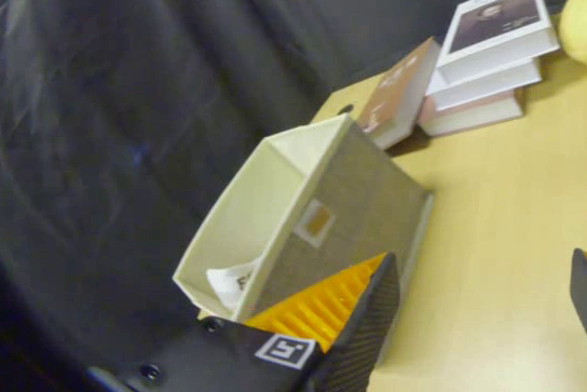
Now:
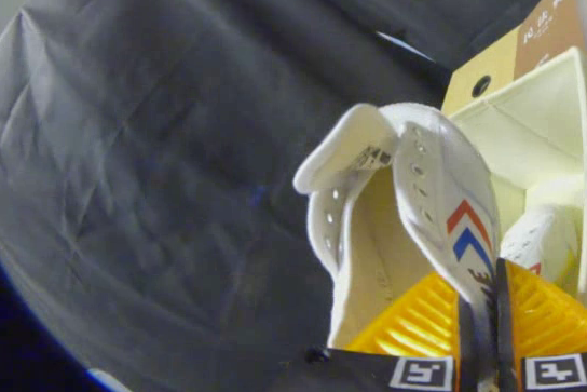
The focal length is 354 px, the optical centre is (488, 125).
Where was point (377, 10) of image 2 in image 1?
[286, 21]
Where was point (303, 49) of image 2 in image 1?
[216, 40]
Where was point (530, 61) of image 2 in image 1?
[374, 104]
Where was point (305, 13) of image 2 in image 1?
[228, 8]
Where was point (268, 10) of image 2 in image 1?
out of view
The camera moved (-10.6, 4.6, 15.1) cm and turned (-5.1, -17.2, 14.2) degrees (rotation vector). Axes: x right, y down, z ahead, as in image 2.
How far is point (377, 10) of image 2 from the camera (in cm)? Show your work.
Match in image 1: (286, 21)
Lens distortion: too large to triangulate
Depth ≈ 98.3 cm
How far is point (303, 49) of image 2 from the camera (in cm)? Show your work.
Match in image 1: (216, 40)
Lens distortion: too large to triangulate
Depth ≈ 91.2 cm
